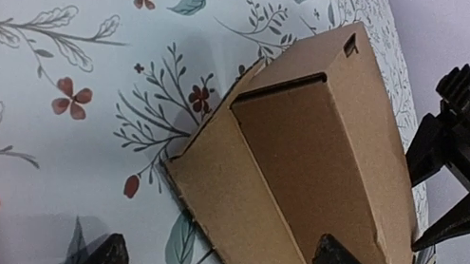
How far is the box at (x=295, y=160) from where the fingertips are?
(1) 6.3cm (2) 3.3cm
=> 1
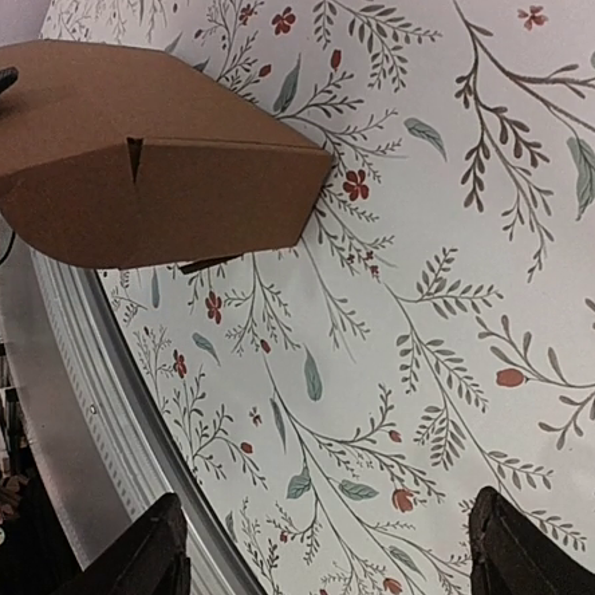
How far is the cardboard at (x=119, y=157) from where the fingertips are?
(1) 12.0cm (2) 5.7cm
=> 1
